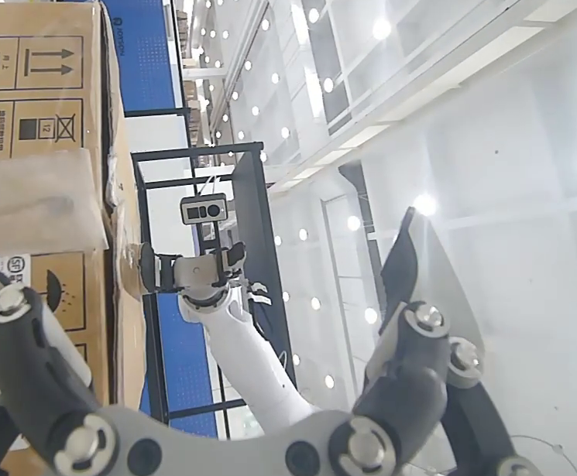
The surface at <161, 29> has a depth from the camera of 309 cm.
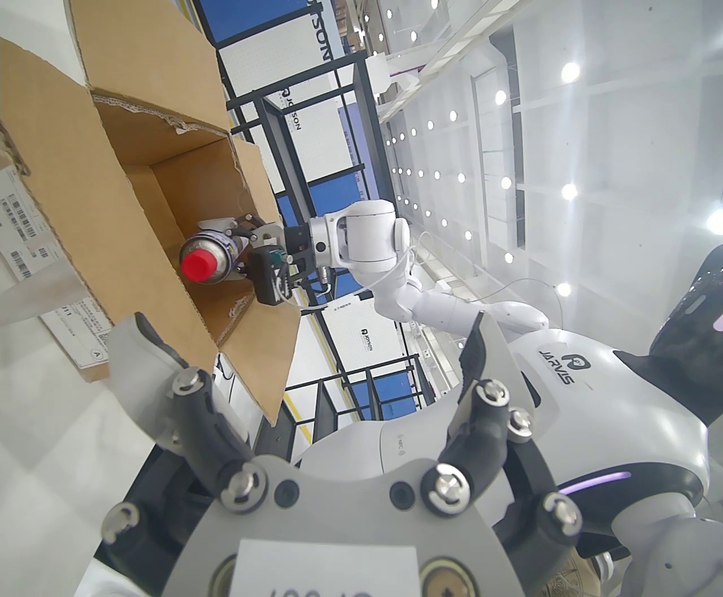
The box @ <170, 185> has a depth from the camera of 47 cm.
